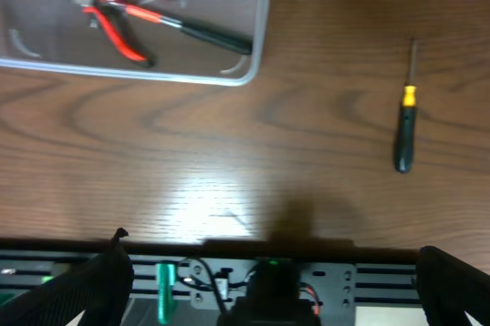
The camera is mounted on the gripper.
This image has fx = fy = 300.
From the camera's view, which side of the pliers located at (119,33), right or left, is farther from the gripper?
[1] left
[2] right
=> [1] left
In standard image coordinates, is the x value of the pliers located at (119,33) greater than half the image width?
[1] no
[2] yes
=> [1] no
